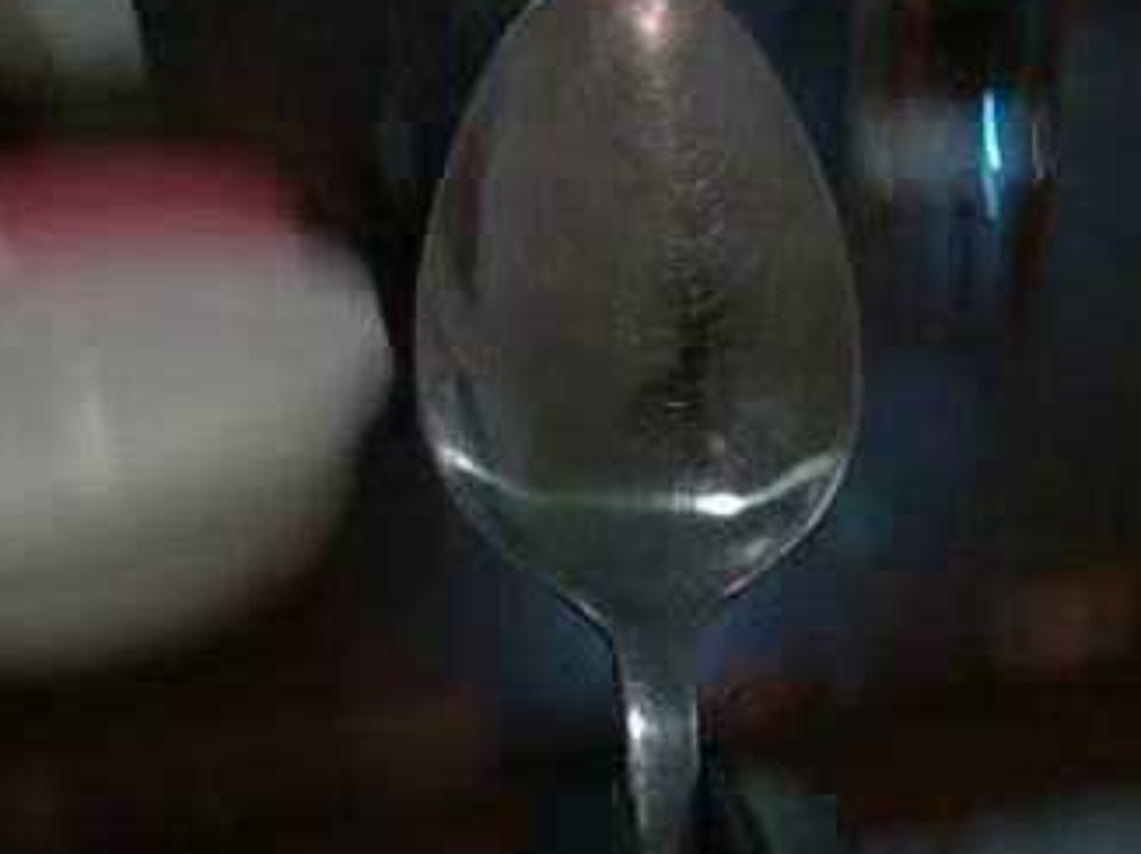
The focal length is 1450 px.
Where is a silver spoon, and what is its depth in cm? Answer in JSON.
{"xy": [642, 281], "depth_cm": 12.3}
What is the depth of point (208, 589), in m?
0.299
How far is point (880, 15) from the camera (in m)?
0.490
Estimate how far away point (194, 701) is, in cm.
28.3
